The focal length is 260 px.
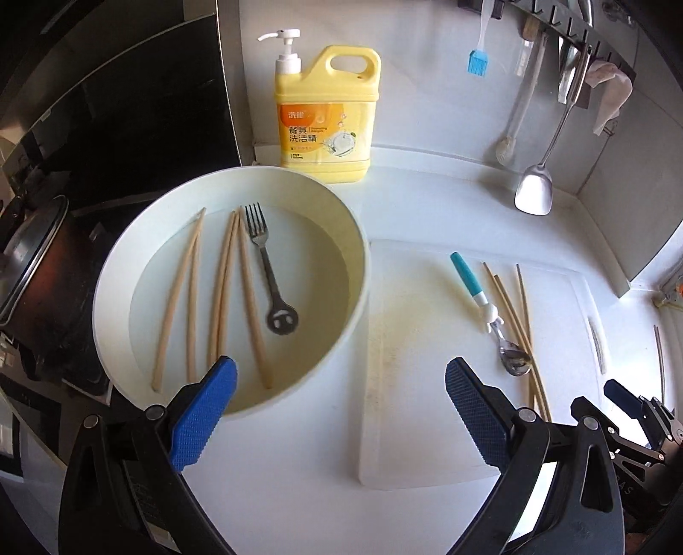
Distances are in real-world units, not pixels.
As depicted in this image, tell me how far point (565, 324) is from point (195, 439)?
40.8 centimetres

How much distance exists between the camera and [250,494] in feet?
0.551

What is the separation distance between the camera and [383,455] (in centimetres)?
18.9

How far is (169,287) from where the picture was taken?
0.837 ft

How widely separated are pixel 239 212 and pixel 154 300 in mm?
155

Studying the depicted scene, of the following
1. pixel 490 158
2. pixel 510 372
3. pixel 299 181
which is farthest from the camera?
pixel 490 158

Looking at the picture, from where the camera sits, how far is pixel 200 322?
0.234m

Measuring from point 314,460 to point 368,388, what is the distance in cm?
8.2

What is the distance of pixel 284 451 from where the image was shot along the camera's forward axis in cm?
19.4

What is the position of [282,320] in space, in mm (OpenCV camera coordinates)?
(-55, 33, 241)

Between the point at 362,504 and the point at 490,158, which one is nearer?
the point at 362,504

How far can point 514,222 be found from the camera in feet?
1.253

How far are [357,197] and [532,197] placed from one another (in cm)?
33.3

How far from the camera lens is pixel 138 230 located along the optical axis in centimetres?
24.5

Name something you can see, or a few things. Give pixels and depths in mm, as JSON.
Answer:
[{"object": "fork", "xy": [265, 265], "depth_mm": 268}, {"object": "yellow soap jug", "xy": [327, 115], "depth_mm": 293}, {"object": "round white bowl", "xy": [128, 239], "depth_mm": 234}]

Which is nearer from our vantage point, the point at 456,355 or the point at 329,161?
the point at 456,355

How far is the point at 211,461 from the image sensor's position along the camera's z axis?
0.181 metres

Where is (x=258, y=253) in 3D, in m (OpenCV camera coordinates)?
(-0.093, -0.036, 0.285)
